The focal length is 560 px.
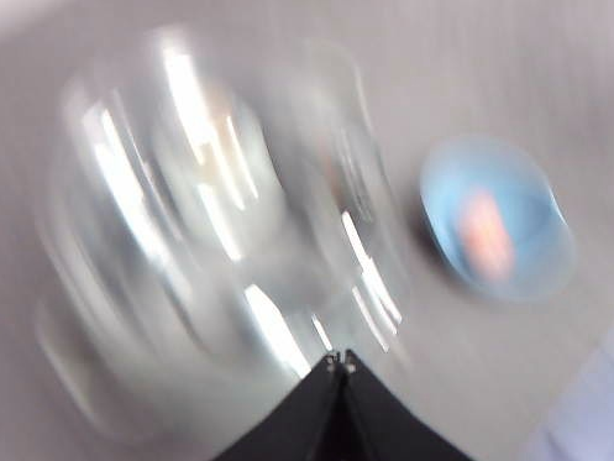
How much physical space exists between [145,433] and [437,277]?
11.54 inches

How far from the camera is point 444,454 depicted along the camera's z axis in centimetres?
8.2

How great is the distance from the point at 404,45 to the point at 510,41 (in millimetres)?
136

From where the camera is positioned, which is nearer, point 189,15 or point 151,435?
point 151,435

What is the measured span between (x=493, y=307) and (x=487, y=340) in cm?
3.5

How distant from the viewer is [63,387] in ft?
1.618

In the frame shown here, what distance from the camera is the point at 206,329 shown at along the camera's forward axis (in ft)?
1.572

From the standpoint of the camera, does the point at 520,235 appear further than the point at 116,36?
No

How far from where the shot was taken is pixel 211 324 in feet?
1.580

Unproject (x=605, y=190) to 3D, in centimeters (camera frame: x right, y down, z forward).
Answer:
(31.5, -4.2, 57.9)

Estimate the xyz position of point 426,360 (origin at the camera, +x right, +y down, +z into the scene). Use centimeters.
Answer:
(10.6, 11.5, 48.6)

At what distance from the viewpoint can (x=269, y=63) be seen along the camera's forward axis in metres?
0.722

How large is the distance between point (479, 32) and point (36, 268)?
1.944 ft

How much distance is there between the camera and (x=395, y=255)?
545 millimetres

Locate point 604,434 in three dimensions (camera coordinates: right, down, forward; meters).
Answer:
(0.242, 0.166, 0.439)

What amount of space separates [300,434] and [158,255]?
0.392 metres

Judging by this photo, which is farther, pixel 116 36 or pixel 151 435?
pixel 116 36

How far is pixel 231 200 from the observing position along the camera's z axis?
1.653ft

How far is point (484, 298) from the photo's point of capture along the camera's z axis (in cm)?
51.5

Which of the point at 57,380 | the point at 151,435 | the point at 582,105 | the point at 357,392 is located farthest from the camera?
the point at 582,105

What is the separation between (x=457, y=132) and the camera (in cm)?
63.8

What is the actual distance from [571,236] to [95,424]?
47.2cm

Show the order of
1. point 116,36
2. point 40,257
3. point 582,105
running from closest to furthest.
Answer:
point 40,257 < point 582,105 < point 116,36
